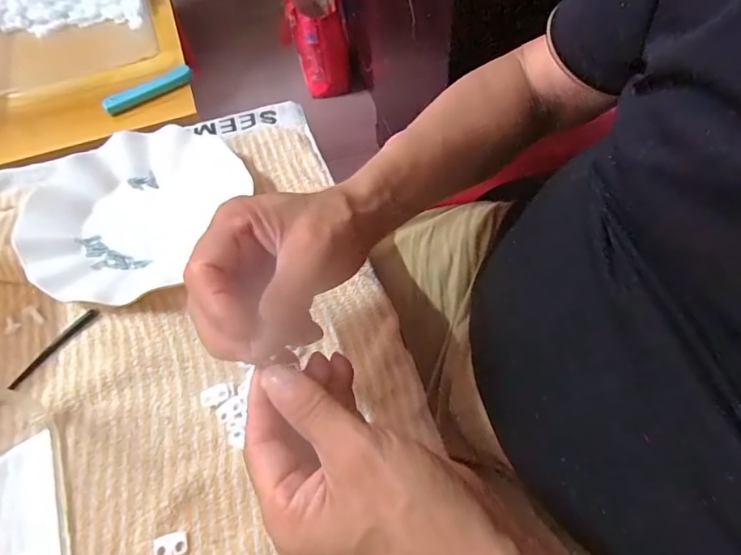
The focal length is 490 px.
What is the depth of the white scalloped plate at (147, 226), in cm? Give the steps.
Endpoints: (21, 266), (243, 162)
Real size ≈ 21.4 cm
Size in the image = √((243 − 21)² + (266 − 162)²) = 245 px
Depth = focal length × real size / size in the image = 490 × 21.4 / 245 = 42.8 cm
